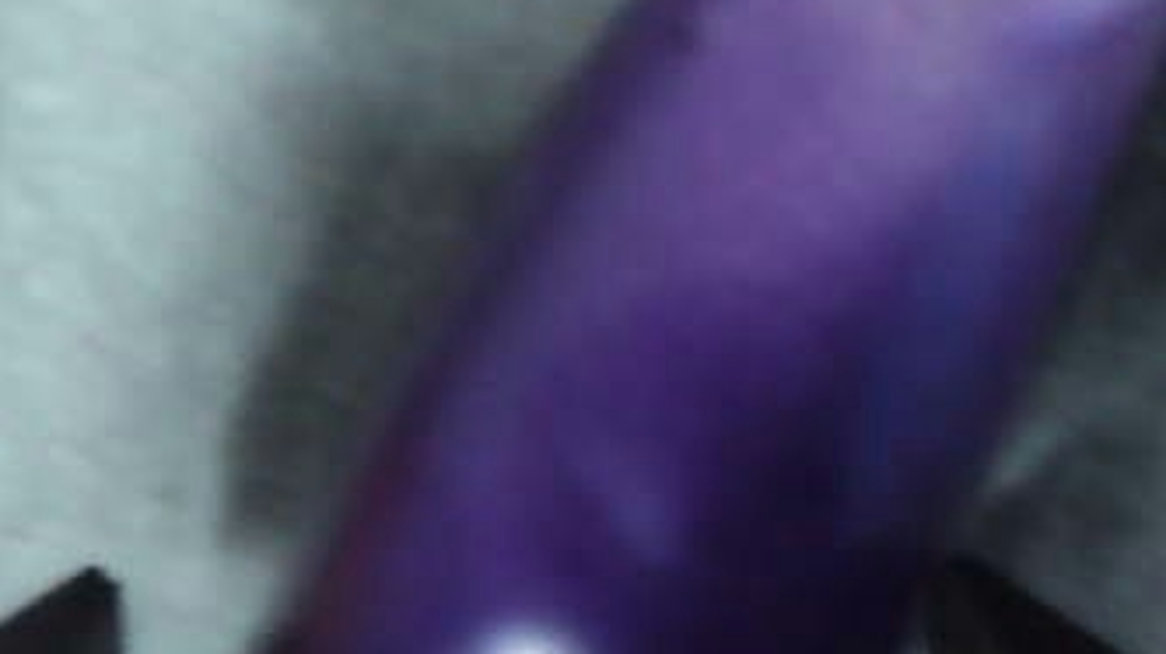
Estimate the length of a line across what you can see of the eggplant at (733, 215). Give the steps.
Actual span ≈ 3.4 cm
Opposite edges: (544, 129), (1031, 351)
Apparent span = √((1031 - 544)² + (351 - 129)²) = 535 px
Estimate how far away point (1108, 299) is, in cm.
12.1
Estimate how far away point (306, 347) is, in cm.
13.7
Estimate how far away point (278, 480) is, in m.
0.14
